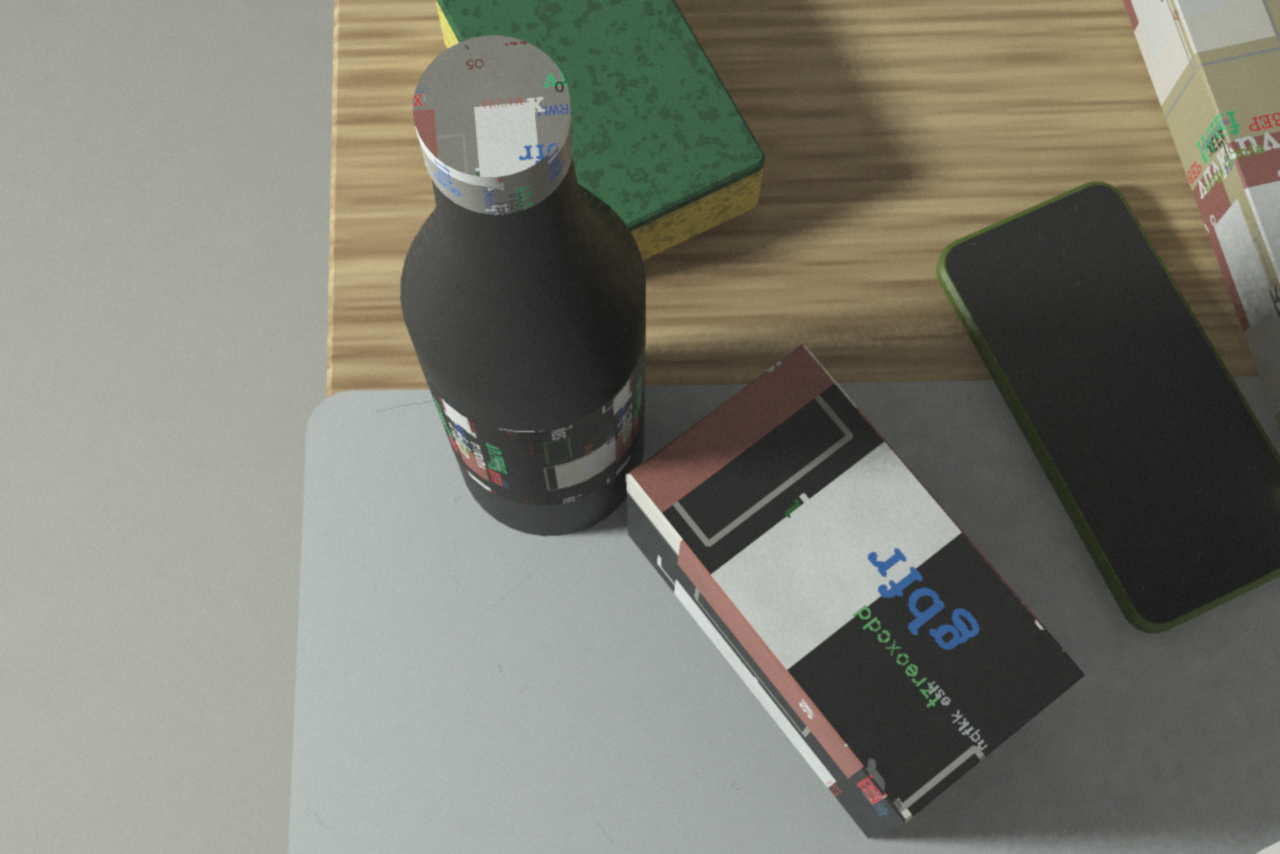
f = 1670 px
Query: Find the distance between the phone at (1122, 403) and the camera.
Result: It's 53.6 cm away.
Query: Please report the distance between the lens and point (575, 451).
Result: Roughly 44.6 cm.
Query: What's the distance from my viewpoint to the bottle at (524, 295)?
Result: Roughly 36.8 cm from the viewpoint.
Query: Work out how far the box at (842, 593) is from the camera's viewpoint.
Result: 45.1 cm, roughly.
